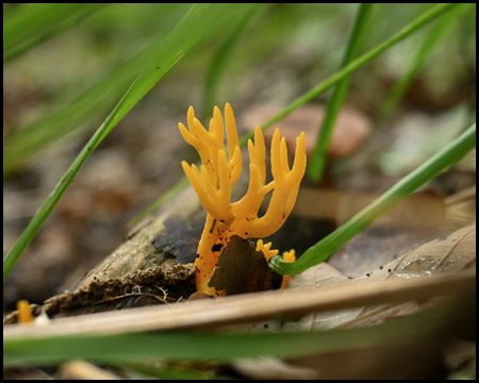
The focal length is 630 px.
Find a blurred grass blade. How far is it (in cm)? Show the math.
Position in the image: (127, 102)
Endpoints: (3, 279), (210, 4)
Size in pixels = √((210 − 3)² + (279 − 4)²) = 344 px
Physical size ≈ 8.0 cm
Depth = focal length × physical size ÷ size in pixels = 630 × 8.0 ÷ 344 = 14.7 cm
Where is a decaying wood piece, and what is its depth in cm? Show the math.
Position in the image: (155, 240)
Endpoints: (70, 289), (203, 210)
Size in pixels = √((203 − 70)² + (289 − 210)²) = 155 px
Physical size ≈ 4.7 cm
Depth = focal length × physical size ÷ size in pixels = 630 × 4.7 ÷ 155 = 19.1 cm
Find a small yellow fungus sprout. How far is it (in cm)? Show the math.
Position in the image: (226, 178)
Endpoints: (221, 295), (230, 105)
Size in pixels = √((230 − 221)² + (295 − 105)²) = 190 px
Physical size ≈ 4.9 cm
Depth = focal length × physical size ÷ size in pixels = 630 × 4.9 ÷ 190 = 16.2 cm
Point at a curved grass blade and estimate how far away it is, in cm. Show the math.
Position in the image: (328, 84)
Endpoints: (130, 221), (456, 4)
Size in pixels = √((456 − 130)² + (221 − 4)²) = 392 px
Physical size ≈ 11.1 cm
Depth = focal length × physical size ÷ size in pixels = 630 × 11.1 ÷ 392 = 17.8 cm
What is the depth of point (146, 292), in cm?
15.4
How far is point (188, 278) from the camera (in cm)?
16.3
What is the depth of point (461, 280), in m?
0.121
